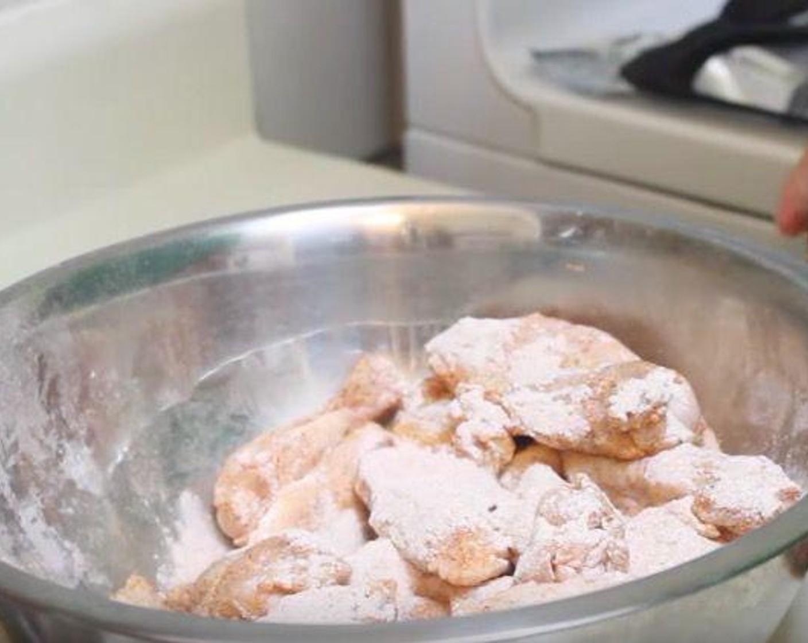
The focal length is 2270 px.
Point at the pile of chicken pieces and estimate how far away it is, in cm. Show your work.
Pixel: (473, 483)
Edge pixels: (129, 580), (774, 463)
Apparent size = √((774 - 129)² + (580 - 463)²) = 656 px
Actual size ≈ 21.7 cm
Depth = focal length × actual size / apparent size = 2270 × 21.7 / 656 = 75.1 cm
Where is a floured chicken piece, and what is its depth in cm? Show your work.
Pixel: (567, 384)
Edge pixels: (431, 340), (698, 427)
Apparent size = √((698 - 431)² + (427 - 340)²) = 281 px
Actual size ≈ 9.6 cm
Depth = focal length × actual size / apparent size = 2270 × 9.6 / 281 = 77.6 cm
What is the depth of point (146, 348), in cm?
82.9
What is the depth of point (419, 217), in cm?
85.8
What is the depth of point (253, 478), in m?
0.80
